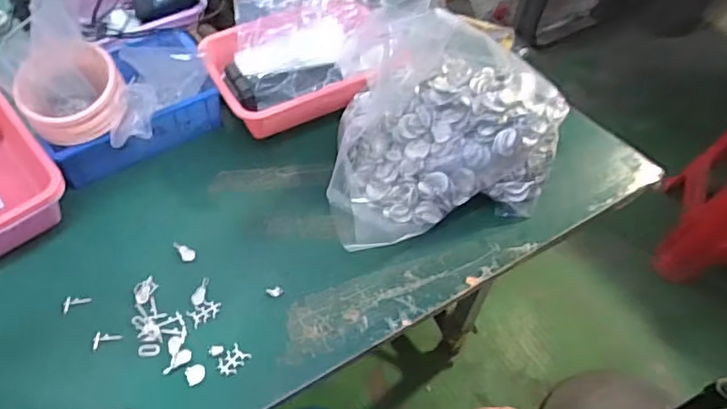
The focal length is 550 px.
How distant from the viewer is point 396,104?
84.7cm

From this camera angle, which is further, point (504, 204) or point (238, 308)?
point (504, 204)

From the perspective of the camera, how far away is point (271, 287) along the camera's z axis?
2.375ft

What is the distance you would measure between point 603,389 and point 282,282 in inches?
34.74

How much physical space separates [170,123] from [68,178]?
0.180 meters

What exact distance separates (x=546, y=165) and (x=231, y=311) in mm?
473

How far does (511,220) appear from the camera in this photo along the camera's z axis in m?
0.819

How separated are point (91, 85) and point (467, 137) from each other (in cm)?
54.8

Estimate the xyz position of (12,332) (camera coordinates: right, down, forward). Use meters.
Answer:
(-0.460, 0.166, 0.646)

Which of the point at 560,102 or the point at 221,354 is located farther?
the point at 560,102

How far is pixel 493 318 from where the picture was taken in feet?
4.993

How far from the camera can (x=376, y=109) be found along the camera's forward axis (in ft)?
2.680

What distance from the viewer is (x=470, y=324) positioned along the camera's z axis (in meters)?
1.307

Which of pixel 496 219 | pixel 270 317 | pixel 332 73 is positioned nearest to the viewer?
pixel 270 317

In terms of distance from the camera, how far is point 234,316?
0.694 m

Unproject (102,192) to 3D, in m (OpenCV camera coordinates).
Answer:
(-0.400, -0.021, 0.798)

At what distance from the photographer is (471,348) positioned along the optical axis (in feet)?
4.686

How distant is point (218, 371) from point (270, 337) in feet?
0.258

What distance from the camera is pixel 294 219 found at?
31.24 inches

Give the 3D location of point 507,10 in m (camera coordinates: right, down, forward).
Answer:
(0.481, -0.672, 2.161)

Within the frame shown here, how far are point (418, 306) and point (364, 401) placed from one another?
731 millimetres

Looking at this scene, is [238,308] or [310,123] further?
[310,123]

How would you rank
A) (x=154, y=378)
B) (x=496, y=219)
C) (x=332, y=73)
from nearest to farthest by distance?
(x=154, y=378) < (x=496, y=219) < (x=332, y=73)
